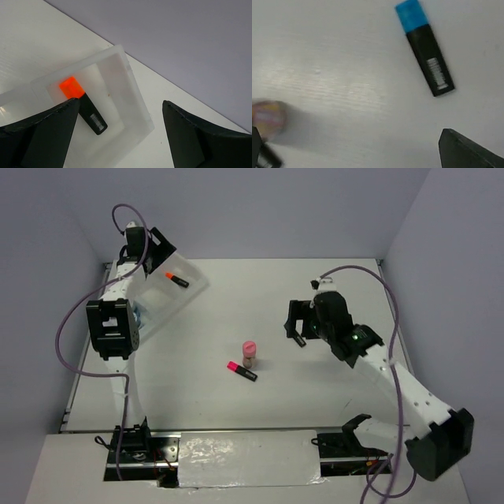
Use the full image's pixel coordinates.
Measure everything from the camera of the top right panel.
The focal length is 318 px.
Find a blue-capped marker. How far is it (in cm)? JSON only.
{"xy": [425, 47], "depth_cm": 32.2}
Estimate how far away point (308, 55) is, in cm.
36.3
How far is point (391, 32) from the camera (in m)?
0.344
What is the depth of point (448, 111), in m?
0.327
